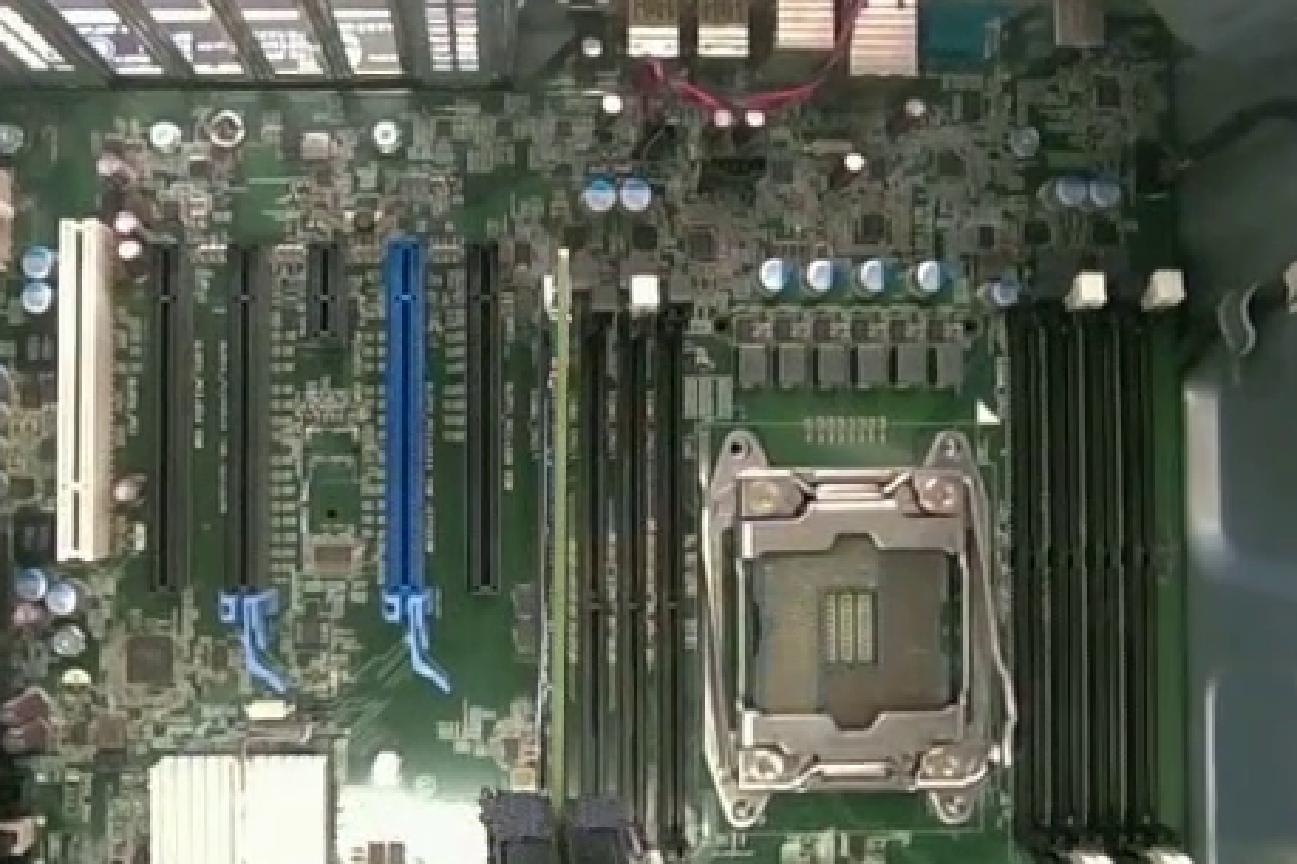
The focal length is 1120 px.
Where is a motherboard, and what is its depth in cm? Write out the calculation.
Position in the image: (700, 465)
Edges: (18, 574), (1176, 530)
Apparent size = sqrt((1176 - 18)^2 + (574 - 530)^2) = 1159 px
True size: about 30.2 cm
Depth = focal length * true size / apparent size = 1120 * 30.2 / 1159 = 29.2 cm
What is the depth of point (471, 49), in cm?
26.9
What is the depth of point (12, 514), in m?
0.29
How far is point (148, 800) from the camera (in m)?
0.29
